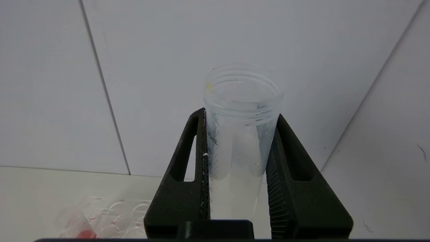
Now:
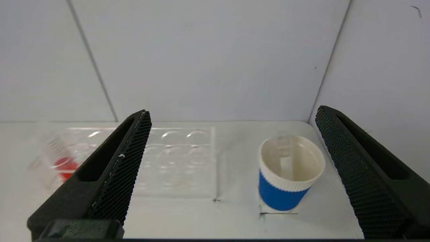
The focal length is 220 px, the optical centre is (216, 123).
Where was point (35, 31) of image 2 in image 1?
[64, 102]
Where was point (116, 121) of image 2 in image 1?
[129, 174]
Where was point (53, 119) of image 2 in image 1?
[66, 168]
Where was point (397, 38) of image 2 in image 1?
[404, 163]
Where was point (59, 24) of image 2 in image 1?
[89, 99]
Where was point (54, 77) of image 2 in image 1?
[74, 137]
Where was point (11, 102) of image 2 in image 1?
[28, 152]
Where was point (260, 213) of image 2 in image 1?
out of view
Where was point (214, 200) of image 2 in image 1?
out of view
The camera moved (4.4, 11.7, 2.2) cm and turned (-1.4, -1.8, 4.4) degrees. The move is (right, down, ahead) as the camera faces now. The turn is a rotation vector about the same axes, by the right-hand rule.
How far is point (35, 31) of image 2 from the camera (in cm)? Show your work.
In image 1: (64, 102)
Lens distortion: small
Corrected for the turn = (64, 102) rotated by (1.4, 1.8, -4.4) degrees = (72, 108)
Parallax in y = 108 − 31 = 77 px
Pixels from centre = 108 − 123 = -15 px
Depth = (focal length × move down − pixels from centre × move ahead) ÷ parallax = (220 × 11.7 − (-15) × 2.2) ÷ 77 = (2574 − (-33)) ÷ 77 = 2607 ÷ 77 = 33.9 cm
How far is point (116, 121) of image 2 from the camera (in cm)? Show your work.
In image 1: (129, 174)
Lens distortion: small
Corrected for the turn = (129, 174) rotated by (1.4, 1.8, -4.4) degrees = (141, 174)
Parallax in y = 174 − 121 = 53 px
Pixels from centre = 174 − 123 = 51 px
Depth = (focal length × move down − pixels from centre × move ahead) ÷ parallax = (220 × 11.7 − 51 × 2.2) ÷ 53 = (2574 − 112.2) ÷ 53 = 2461.8 ÷ 53 = 46.4 cm
